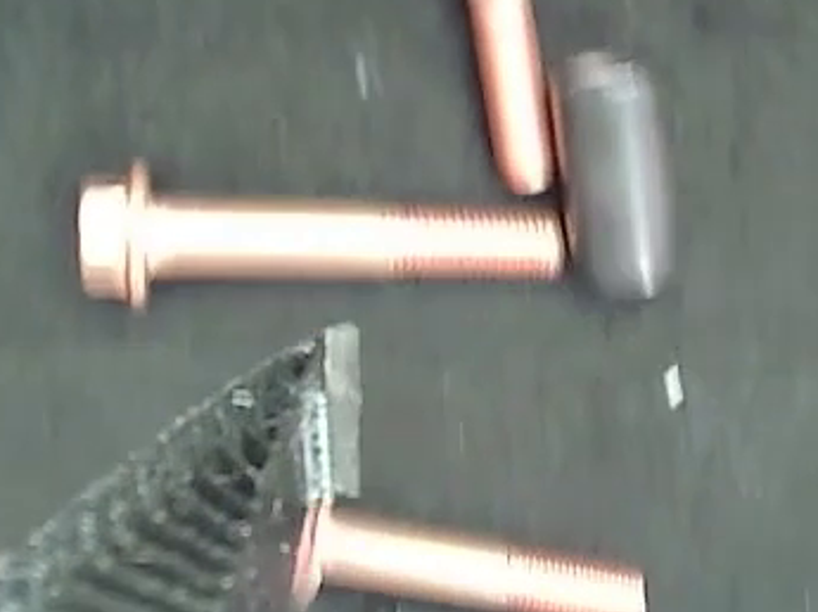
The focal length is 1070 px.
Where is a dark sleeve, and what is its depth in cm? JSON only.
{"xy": [615, 171], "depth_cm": 14.9}
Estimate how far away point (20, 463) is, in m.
0.156
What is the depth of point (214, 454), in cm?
11.0
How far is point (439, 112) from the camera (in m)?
0.149
